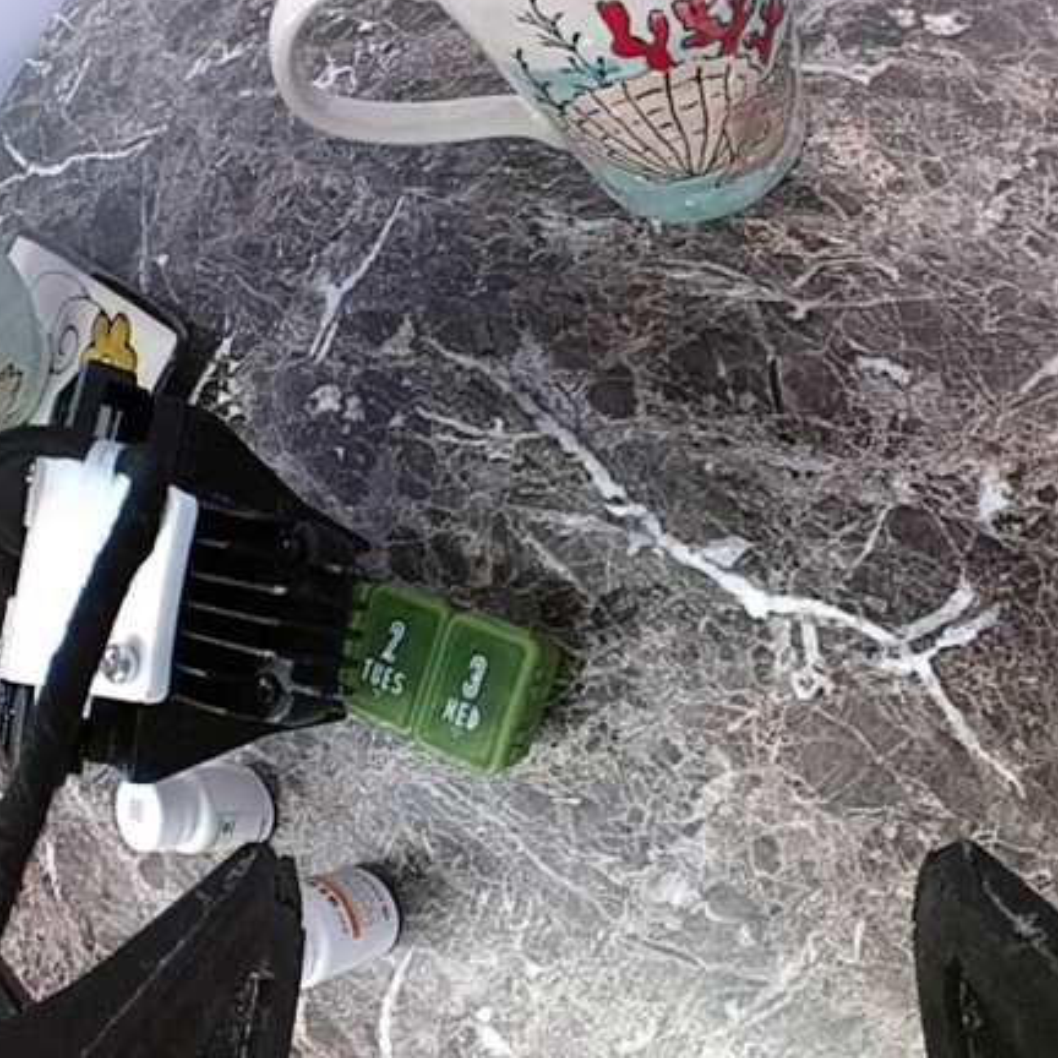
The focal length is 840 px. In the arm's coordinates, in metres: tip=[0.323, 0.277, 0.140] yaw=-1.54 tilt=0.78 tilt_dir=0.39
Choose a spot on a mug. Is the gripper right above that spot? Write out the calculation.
Mug: at (623, 3)
Where the gripper would land: (768, 789)
Error right in the image: about -0.003 m
Error up in the image: about 0.161 m
Image right, in the arm's axes = (cos(yaw), sin(yaw)) = (cos(-1.54), sin(-1.54)) = (0.031, -1.000)
Image up, in the arm's axes = (-sin(yaw), cos(yaw)) = (1.000, 0.031)
Move = error right * image right + error up * image up = -0.003 * (0.031, -1.000) + 0.161 * (1.000, 0.031) = (0.161, 0.008) m
New position = tip + move = (0.323, 0.277) + (0.161, 0.008) = (0.484, 0.285) m
Distance to move = sqrt(0.161^2 + 0.008^2) = 0.161 m
Lined up (within 0.02 m)? 0.161 >= 0.02, so no
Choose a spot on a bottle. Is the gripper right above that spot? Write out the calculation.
Bottle: at (216, 806)
Where the gripper would land: (768, 789)
Error right in the image: about -0.170 m
Error up in the image: about -0.015 m
Image right, in the arm's axes = (cos(yaw), sin(yaw)) = (cos(-1.54), sin(-1.54)) = (0.031, -1.000)
Image up, in the arm's axes = (-sin(yaw), cos(yaw)) = (1.000, 0.031)
Move = error right * image right + error up * image up = -0.170 * (0.031, -1.000) + (-0.015) * (1.000, 0.031) = (-0.020, 0.170) m
New position = tip + move = (0.323, 0.277) + (-0.020, 0.170) = (0.303, 0.447) m
Distance to move = sqrt((-0.020)^2 + 0.170^2) = 0.171 m
Lined up (within 0.02 m)? 0.171 >= 0.02, so no
